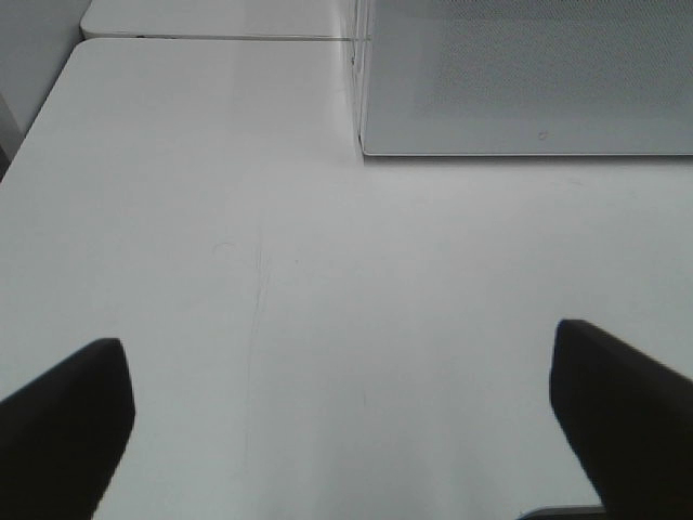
Which side of the image centre has room free of the microwave seen at column 520, row 76, right or left?
1: right 2: left
Answer: 2
To look directly at the microwave seen at column 520, row 76, should a person facing the camera head-on turn right or left?
1: right 2: left
Answer: 2
